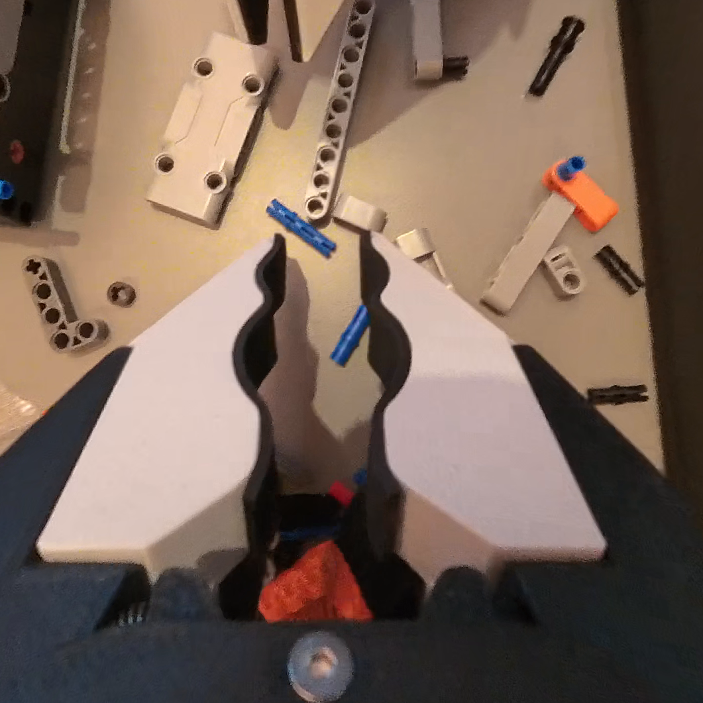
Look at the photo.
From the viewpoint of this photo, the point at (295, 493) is 16.5 centimeters away.
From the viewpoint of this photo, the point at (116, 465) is 7.3 centimeters away.
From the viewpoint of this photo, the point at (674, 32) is 15.0 centimeters away.
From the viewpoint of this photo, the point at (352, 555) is 16.4 centimeters away.
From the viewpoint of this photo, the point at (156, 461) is 7.4 centimeters away.
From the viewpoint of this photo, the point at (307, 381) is 16.5 centimeters away.
